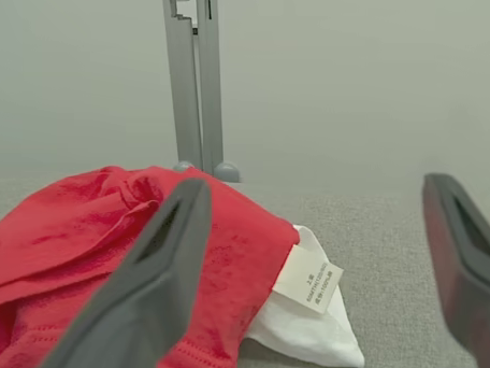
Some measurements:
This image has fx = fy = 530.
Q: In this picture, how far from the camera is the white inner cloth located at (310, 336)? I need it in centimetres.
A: The white inner cloth located at (310, 336) sits 27.9 centimetres from the camera.
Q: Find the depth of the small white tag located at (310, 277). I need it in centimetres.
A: The estimated depth of the small white tag located at (310, 277) from the camera is 27.9 centimetres.
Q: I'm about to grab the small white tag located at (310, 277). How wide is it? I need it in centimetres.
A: For the small white tag located at (310, 277), the width is 3.1 centimetres.
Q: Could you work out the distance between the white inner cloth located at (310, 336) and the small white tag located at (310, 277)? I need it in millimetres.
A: The straight-line distance between the white inner cloth located at (310, 336) and the small white tag located at (310, 277) is 31 millimetres.
